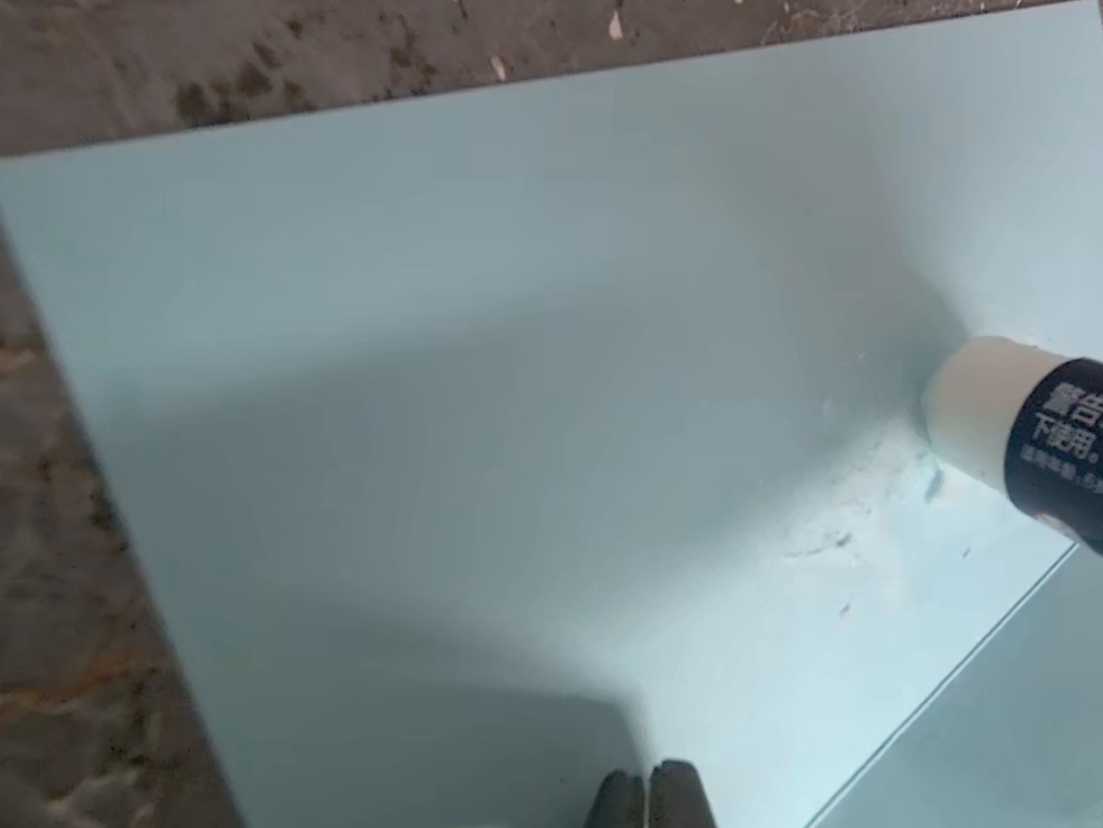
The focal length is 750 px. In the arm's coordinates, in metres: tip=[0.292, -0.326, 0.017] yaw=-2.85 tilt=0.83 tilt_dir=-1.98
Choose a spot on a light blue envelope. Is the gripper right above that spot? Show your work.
Light blue envelope: at (496, 361)
Going straight down, the gripper lands at: (621, 811)
Offset right in the image ≈ -0.021 m
Offset up in the image ≈ 0.053 m
Image right, in the arm's axes = (cos(yaw), sin(yaw)) = (cos(-2.85), sin(-2.85)) = (-0.958, -0.287)
Image up, in the arm's axes = (-sin(yaw), cos(yaw)) = (0.287, -0.958)
Move = offset right · image right + offset up · image up = -0.021 · (-0.958, -0.287) + 0.053 · (0.287, -0.958) = (0.035, -0.045) m
New position = tip + move = (0.292, -0.326) + (0.035, -0.045) = (0.327, -0.371) m
Distance to move = √(0.035² + (-0.045)²) = 0.057 m
Lined up (within 0.02 m)? 0.057 ≥ 0.02, so no
